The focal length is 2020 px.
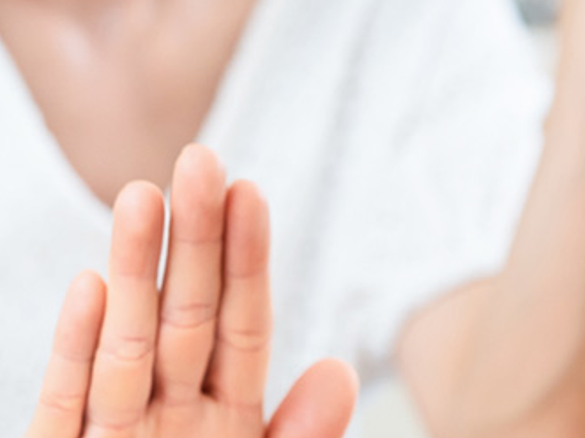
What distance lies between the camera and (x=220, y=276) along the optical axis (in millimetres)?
635

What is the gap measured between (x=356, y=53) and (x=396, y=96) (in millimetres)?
42

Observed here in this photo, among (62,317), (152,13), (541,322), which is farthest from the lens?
(152,13)

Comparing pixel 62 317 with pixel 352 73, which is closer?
pixel 62 317

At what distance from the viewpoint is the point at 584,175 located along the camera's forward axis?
108 cm

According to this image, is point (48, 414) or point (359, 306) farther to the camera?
point (359, 306)

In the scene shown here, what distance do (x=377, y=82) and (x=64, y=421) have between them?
770 millimetres

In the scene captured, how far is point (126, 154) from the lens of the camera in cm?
129

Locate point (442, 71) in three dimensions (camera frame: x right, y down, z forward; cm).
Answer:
(10, -10, 134)

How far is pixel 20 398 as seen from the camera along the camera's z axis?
1.25m

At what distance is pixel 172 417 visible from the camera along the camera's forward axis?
0.66m

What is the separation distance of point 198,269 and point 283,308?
0.73 m

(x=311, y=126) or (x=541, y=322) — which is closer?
(x=541, y=322)

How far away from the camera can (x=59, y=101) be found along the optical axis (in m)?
1.29

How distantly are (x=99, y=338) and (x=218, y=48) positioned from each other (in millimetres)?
751

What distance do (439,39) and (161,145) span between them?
0.65 ft

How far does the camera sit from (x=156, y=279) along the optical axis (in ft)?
1.97

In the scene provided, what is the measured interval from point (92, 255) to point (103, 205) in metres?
0.04

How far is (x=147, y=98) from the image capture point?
1316 mm

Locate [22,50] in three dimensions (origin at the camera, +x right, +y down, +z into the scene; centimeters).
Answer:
(-17, -11, 129)

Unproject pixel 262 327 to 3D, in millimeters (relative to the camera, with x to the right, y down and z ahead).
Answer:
(-10, 35, 650)

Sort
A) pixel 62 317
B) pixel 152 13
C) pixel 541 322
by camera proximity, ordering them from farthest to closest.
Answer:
pixel 152 13
pixel 541 322
pixel 62 317

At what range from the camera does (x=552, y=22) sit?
7.84 ft
